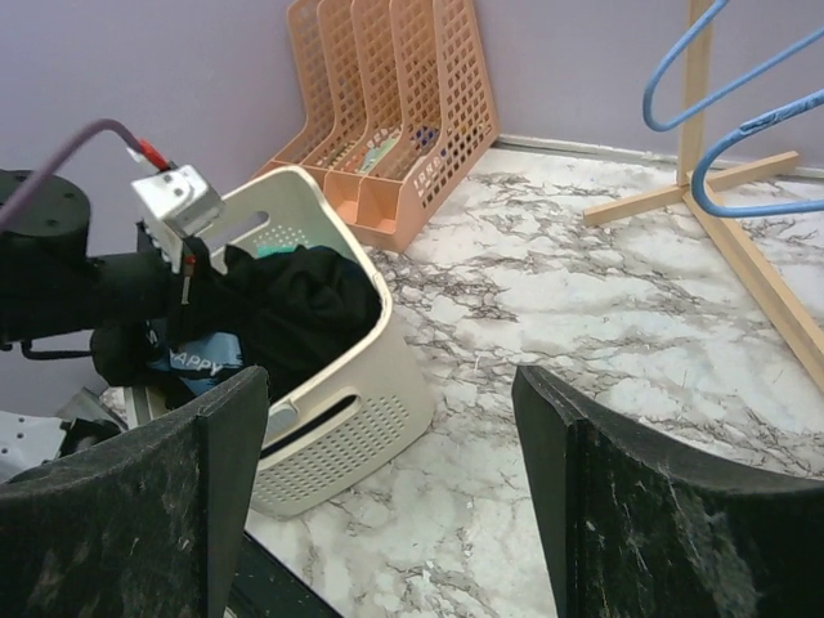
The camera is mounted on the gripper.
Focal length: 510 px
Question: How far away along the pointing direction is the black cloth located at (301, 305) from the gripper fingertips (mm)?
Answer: Something like 246 millimetres.

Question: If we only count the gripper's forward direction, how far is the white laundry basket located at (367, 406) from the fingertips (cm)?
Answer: Roughly 15.6 centimetres ahead of the tips.

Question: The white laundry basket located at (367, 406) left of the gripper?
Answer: Yes

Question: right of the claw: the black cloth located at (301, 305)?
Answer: No

